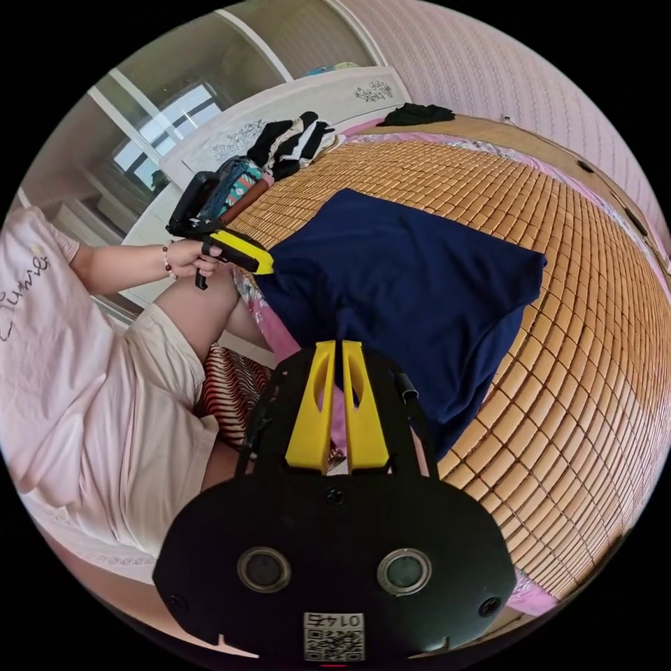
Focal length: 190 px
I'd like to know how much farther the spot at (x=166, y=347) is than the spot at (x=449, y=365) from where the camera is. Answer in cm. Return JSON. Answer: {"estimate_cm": 12}
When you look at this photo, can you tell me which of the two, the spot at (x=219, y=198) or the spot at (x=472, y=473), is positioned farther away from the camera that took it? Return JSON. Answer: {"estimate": "spot at (x=219, y=198)"}
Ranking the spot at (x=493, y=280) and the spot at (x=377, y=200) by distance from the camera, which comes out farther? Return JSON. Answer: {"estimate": "spot at (x=377, y=200)"}
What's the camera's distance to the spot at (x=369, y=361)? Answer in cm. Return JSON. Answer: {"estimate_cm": 10}
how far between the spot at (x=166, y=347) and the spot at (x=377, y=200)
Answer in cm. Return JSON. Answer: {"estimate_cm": 51}
